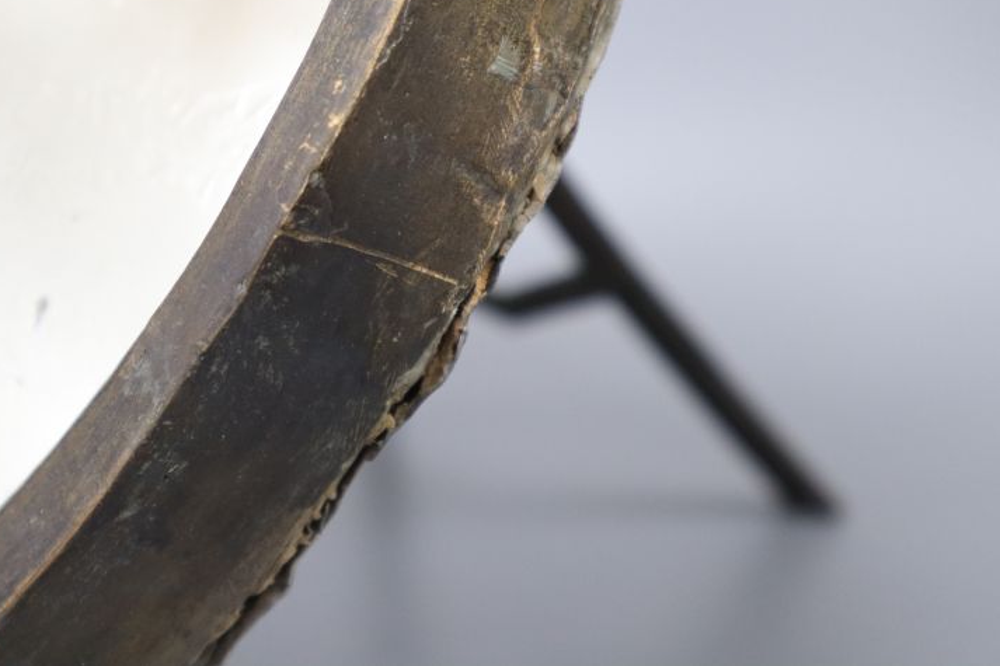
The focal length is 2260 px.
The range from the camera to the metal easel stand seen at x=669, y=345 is 48.4 centimetres.
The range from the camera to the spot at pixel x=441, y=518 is 49.1 centimetres.
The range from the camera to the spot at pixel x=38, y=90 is 33.5 centimetres.
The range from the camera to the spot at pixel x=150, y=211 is 33.2 centimetres.
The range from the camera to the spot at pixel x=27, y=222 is 33.4 centimetres.
